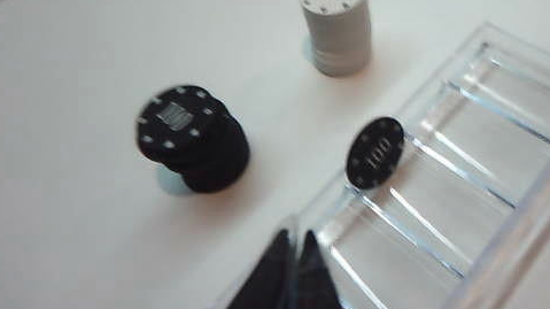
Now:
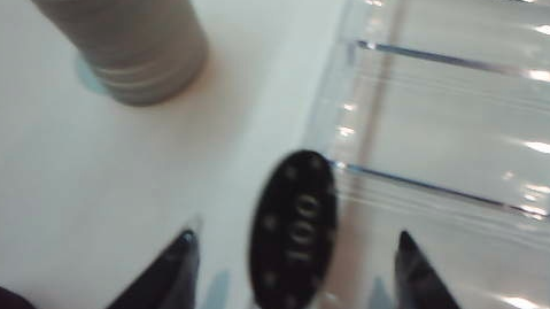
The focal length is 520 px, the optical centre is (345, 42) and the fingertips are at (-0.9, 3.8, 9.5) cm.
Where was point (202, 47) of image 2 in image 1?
[369, 55]
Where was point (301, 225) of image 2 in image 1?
[378, 151]
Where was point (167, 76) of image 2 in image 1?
[346, 64]
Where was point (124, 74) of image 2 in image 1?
[326, 56]
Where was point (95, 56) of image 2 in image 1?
[317, 43]
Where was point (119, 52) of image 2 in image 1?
[329, 45]
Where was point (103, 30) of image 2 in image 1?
[327, 33]
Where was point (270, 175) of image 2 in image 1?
[373, 121]
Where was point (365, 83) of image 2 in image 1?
[445, 107]
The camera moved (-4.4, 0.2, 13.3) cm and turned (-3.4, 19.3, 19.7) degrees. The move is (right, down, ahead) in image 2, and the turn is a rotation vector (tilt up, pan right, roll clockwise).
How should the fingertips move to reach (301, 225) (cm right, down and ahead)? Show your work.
In image 1: (378, 151)
Lens distortion: small
Without the rotation = (378, 151) rotated by (3.4, -19.3, -19.7) degrees = (234, 134)
Disparity in y = 134 - 225 = -91 px
Pixels from centre = 134 - 42 = 92 px
Depth = (focal length * move down - pixels from centre * move ahead) / disparity = (520 * 0.2 - 92 * 13.3) / (-91) = (104 - 1223.6) / (-91) = -1119.6 / (-91) = 12.3 cm
Right of the camera = (x - centre x) * depth / focal length = (301 - 345) * 12.3 / 520 = -1.0 cm
Down from the camera = (y - centre y) * depth / focal length = (225 - 42) * 12.3 / 520 = 4.3 cm
From the fingertips = (right, down, depth) - fingertips = (-1.0, 4.3, 12.3) - (-0.9, 3.8, 9.5) = (-0.1, 0.5, 2.8) cm
Between the fingers? no
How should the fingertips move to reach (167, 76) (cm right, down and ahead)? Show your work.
In image 1: (346, 64)
Lens distortion: small, but the shift is too small to rely on once the turn is undone
Depth ≈ 16.7 cm
Right of the camera = (x - centre x) * depth / focal length = (167 - 345) * 16.7 / 520 = -5.7 cm
Down from the camera = (y - centre y) * depth / focal length = (76 - 42) * 16.7 / 520 = 1.1 cm
From the fingertips = (right, down, depth) - fingertips = (-5.7, 1.1, 16.7) - (-0.9, 3.8, 9.5) = (-4.8, -2.7, 7.2) cm
Between the fingers? no
